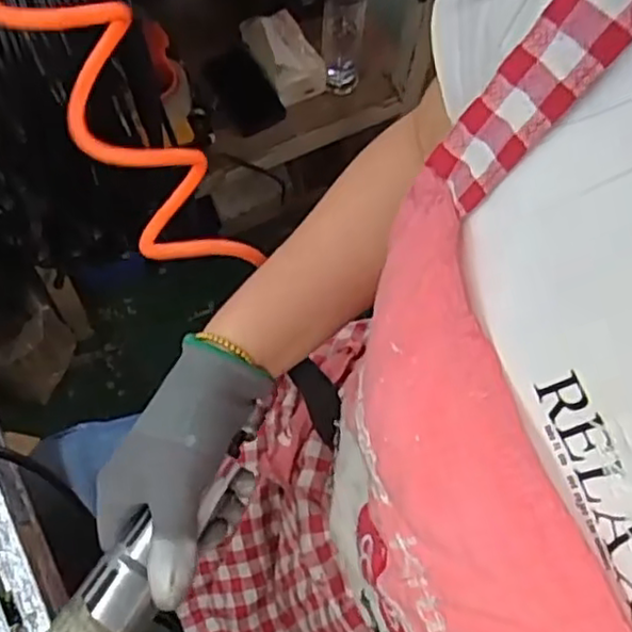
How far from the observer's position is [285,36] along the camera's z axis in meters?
1.19

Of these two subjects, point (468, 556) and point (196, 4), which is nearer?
point (468, 556)

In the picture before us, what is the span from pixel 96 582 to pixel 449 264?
0.829ft

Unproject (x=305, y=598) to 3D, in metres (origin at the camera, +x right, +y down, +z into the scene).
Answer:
(-0.008, 0.202, 0.505)

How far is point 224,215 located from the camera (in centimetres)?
145.8

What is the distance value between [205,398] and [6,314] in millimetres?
886

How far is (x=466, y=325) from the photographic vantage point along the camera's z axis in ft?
0.84

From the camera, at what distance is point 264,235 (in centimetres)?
153.0

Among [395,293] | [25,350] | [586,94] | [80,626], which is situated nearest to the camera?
[586,94]

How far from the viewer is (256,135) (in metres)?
1.18

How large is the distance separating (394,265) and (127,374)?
1.10 meters

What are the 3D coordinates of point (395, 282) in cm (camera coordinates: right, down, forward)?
(3.3, -1.3, 30.0)

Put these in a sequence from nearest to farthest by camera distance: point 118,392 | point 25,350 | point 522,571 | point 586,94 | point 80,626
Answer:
1. point 586,94
2. point 522,571
3. point 80,626
4. point 25,350
5. point 118,392

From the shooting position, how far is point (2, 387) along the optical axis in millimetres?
1254

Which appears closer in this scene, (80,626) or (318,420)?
(80,626)

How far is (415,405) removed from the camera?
0.28 metres

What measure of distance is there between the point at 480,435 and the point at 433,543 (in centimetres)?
5.1

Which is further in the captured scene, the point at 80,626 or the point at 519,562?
the point at 80,626

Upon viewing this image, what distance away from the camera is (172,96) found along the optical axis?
3.654 feet

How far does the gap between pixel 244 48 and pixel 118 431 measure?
782 millimetres

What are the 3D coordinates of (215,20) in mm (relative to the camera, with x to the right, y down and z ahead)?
(-178, -521, 1303)

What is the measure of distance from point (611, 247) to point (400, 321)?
0.09 m

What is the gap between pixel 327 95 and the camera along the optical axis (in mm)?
1230
